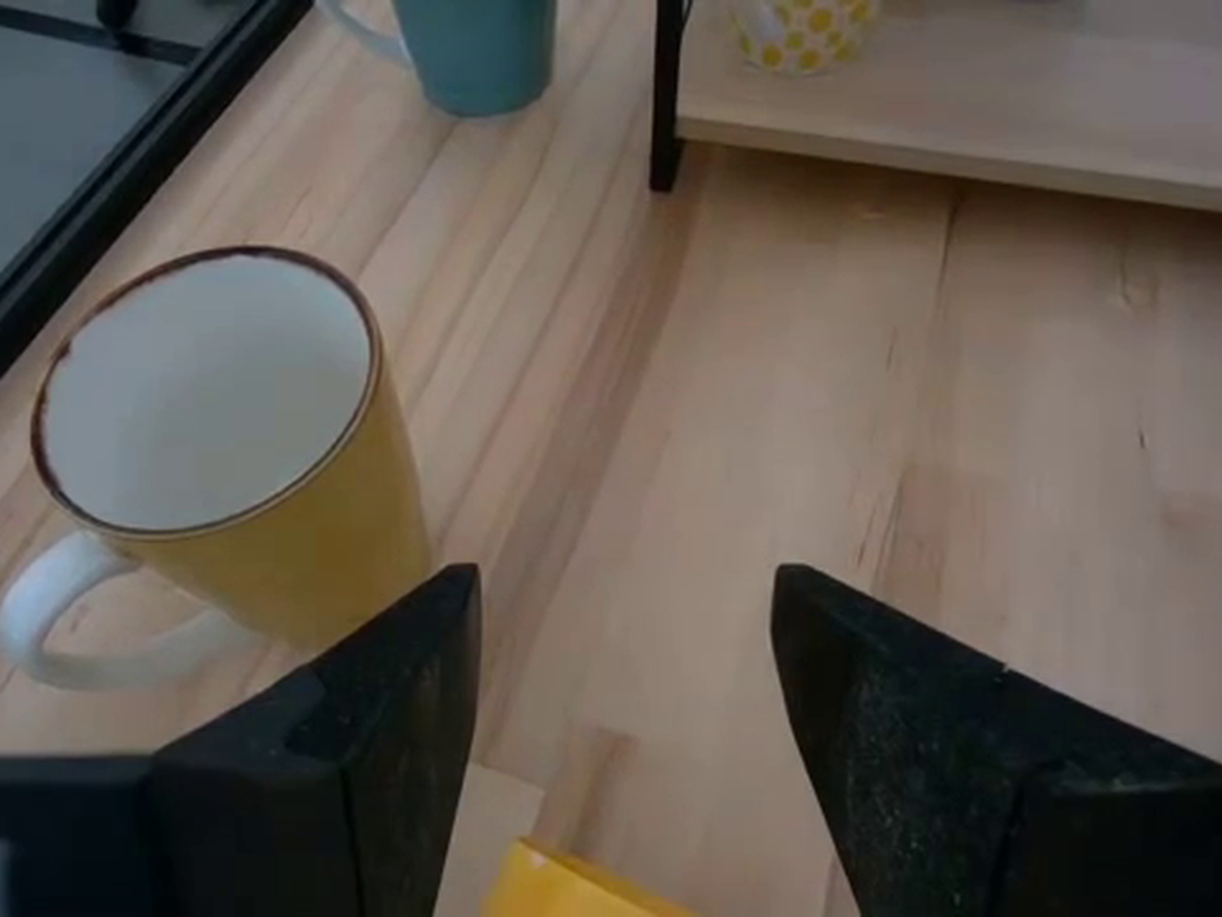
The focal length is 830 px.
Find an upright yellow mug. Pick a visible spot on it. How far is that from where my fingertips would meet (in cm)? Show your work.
Where the fingertips would meet: at (642, 611), depth ≈ 11.0 cm
Upright yellow mug: at (232, 434), depth ≈ 21.2 cm
Ahead = object depth − fingertip depth = 21.2 − 11.0 = 10.2 cm
Right of the fingertips ≈ -9.6 cm
Down from the fingertips ≈ -2.8 cm
Straight-line distance = √(ahead² + right² + down²) = √(10.2² + (-9.6)² + (-2.8)²) = 14.3 cm
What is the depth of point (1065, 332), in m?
0.356
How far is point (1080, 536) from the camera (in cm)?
30.9
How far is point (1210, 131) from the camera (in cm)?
35.3
